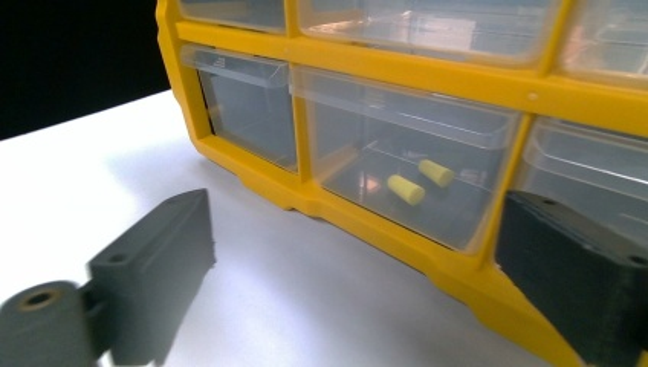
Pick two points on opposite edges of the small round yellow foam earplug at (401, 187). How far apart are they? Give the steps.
Actual size ≈ 2.0 cm
Edges: (388, 179), (420, 199)
Size in pixels = sqrt((420 - 388)^2 + (199 - 179)^2) = 38 px
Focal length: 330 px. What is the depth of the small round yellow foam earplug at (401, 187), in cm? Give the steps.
Depth = focal length * actual size / size in pixels = 330 * 2.0 / 38 = 17.4 cm
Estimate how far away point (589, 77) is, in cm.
10.5
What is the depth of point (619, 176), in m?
0.104
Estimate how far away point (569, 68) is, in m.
0.107
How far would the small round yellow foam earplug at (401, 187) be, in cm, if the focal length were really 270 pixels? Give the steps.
Depth = focal length * actual size / size in pixels = 270 * 2.0 / 38 = 14.2 cm
